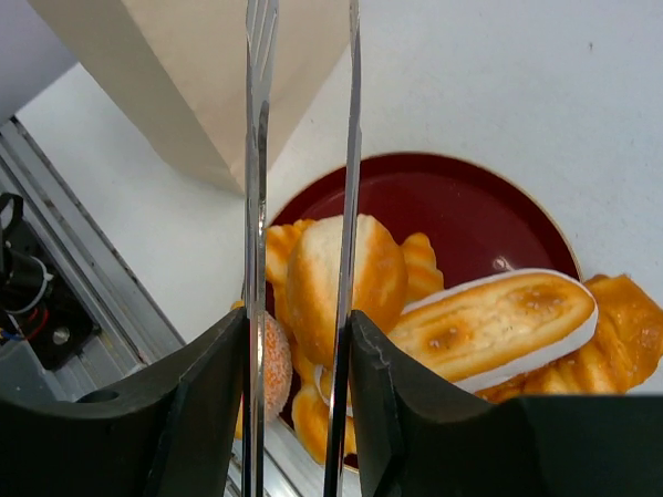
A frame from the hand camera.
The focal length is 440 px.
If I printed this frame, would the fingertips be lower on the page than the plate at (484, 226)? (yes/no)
Yes.
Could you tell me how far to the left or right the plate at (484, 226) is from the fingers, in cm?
16.7 right
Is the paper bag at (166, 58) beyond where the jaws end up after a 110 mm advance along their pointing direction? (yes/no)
Yes.
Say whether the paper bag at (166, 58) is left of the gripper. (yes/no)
Yes.
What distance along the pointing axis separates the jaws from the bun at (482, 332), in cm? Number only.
7.4
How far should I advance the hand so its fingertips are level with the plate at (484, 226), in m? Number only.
0.217
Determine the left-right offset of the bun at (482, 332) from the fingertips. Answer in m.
0.120 right
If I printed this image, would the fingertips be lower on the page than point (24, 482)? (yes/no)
No.
